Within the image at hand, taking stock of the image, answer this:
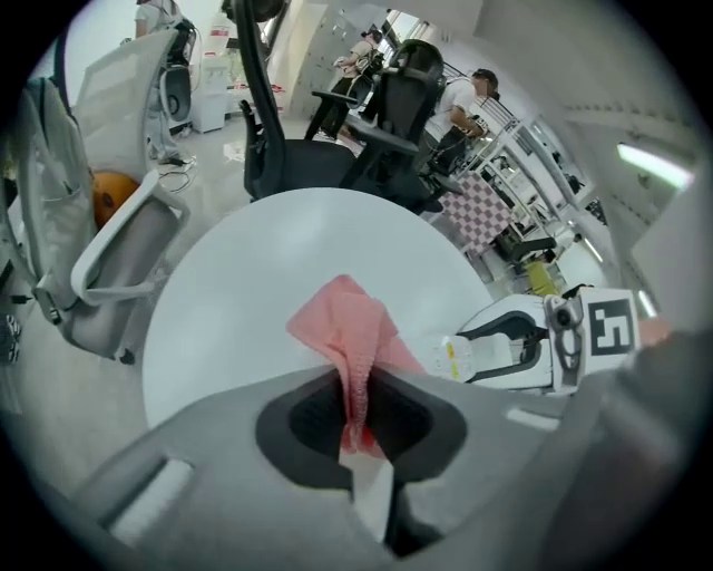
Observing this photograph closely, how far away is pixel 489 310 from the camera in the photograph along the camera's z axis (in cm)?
16.1

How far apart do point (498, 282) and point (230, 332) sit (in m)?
2.914

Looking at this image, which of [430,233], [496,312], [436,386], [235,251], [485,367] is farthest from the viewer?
[430,233]

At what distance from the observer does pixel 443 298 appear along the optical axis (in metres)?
0.230

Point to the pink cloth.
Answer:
[349,322]

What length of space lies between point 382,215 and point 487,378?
256mm

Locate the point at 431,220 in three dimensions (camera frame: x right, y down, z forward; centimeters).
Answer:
(89.7, -71.5, 180.4)

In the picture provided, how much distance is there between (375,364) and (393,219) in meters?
0.236

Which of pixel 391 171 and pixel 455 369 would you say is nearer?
pixel 455 369

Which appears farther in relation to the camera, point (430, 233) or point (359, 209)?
point (430, 233)

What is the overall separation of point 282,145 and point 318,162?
0.312 metres

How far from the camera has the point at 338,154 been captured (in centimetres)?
76.3

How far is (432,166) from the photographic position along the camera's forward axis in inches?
89.28

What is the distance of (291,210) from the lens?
0.179m

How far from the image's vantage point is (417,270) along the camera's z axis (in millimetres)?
230

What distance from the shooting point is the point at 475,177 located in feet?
4.090

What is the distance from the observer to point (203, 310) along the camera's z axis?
100mm

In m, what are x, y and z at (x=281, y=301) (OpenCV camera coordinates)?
(-0.061, 0.017, 0.132)
